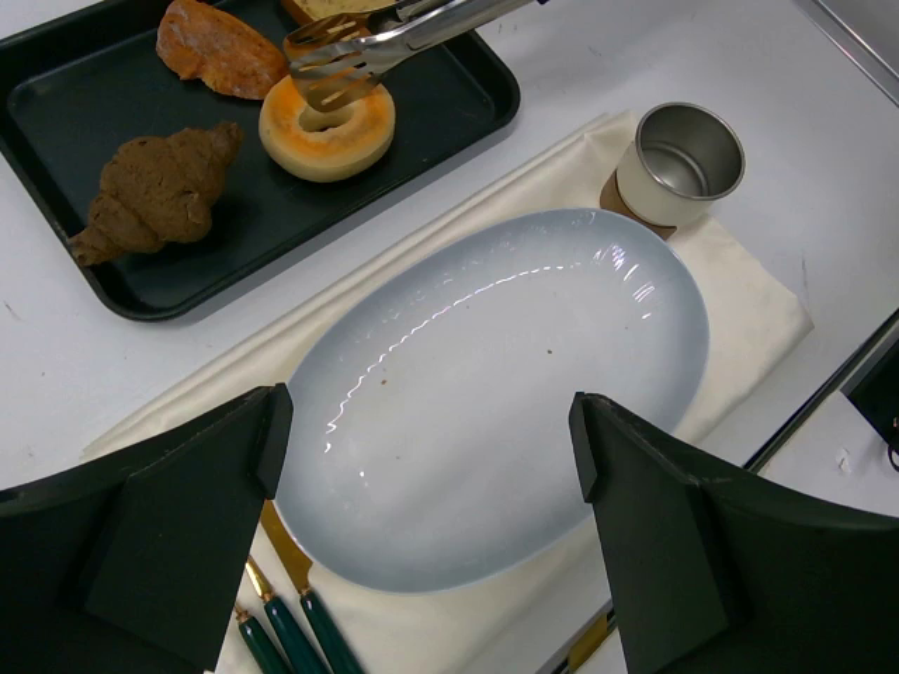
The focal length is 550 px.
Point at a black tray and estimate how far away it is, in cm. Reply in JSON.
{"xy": [86, 83], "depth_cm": 40.1}
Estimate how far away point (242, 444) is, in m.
0.123
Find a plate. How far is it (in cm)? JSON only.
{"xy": [429, 478], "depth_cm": 35.1}
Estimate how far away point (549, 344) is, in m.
0.391
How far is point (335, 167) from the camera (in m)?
0.386
